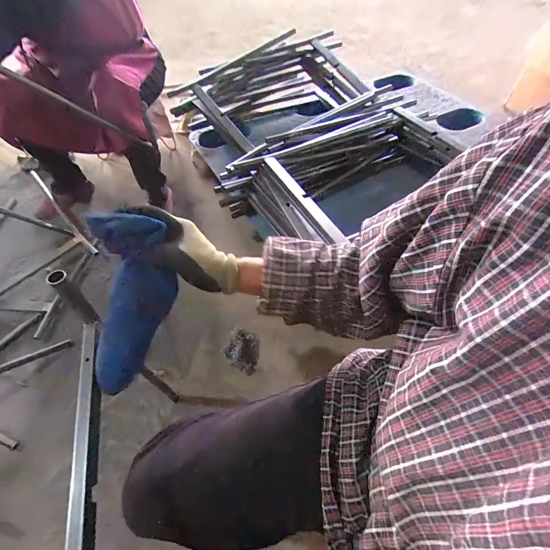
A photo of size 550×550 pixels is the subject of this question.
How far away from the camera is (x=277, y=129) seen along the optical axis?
1495 mm

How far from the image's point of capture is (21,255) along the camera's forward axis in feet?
3.78

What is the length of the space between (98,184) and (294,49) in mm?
1116

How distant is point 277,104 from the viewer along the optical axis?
4.690 ft

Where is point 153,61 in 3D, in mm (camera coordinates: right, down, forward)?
(-460, -806, 1182)

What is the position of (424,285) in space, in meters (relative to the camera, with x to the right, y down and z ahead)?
(0.130, 0.009, 0.273)

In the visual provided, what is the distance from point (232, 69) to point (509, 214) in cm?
131.9

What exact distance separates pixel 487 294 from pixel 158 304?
0.36 meters

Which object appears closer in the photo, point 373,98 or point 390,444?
point 390,444

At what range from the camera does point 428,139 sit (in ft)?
3.55

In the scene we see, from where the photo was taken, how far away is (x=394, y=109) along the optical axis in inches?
42.97

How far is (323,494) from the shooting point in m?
0.35

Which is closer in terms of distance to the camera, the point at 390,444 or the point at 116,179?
the point at 390,444

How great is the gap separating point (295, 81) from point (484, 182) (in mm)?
1421

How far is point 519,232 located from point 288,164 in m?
0.86

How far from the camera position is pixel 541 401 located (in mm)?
182

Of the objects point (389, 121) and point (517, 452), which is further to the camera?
point (389, 121)

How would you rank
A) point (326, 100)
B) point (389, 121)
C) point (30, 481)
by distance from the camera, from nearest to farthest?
1. point (30, 481)
2. point (389, 121)
3. point (326, 100)

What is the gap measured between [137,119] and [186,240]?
32.13 inches

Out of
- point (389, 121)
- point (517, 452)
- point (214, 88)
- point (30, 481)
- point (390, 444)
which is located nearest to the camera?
point (517, 452)

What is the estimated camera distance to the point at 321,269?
15.95 inches

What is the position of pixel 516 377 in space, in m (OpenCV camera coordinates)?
(0.147, 0.062, 0.191)

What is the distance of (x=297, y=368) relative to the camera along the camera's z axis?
33.73 inches
